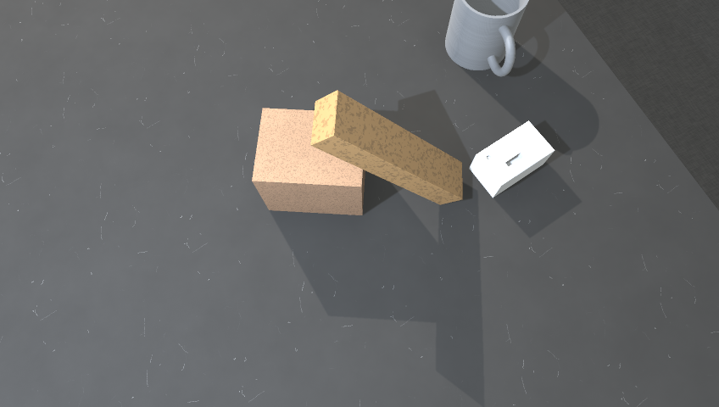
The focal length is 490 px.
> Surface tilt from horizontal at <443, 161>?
46 degrees
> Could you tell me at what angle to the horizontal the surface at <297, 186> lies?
89 degrees
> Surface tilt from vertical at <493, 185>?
0 degrees
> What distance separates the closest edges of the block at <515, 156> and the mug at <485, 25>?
6 cm
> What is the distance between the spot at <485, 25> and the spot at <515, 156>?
14 cm
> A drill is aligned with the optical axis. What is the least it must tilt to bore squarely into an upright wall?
71 degrees
